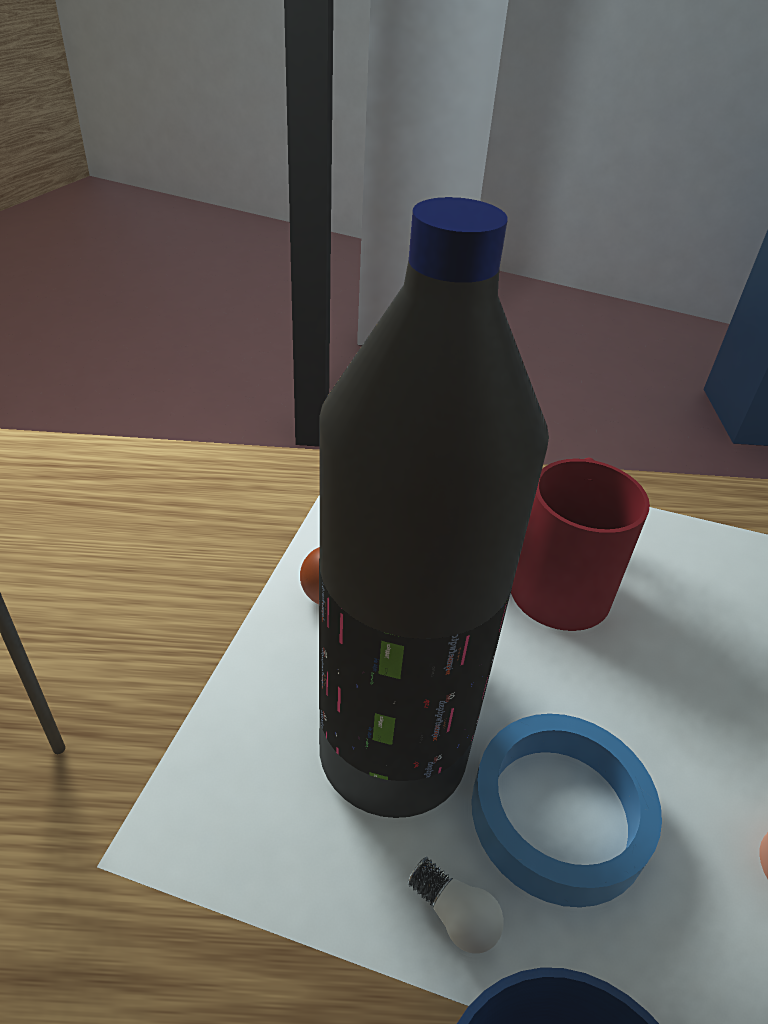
Say the depth of the mug at (575, 556). Answer: 46.7 cm
how far is it the bottle at (422, 518) to the bulb at (459, 907) Answer: 20.6 cm
Depth to the spot at pixel (643, 792), please. Answer: 39.9 cm
Which is nearest the camera out of the bottle at (422, 518) and the spot at pixel (33, 858)? Answer: The bottle at (422, 518)
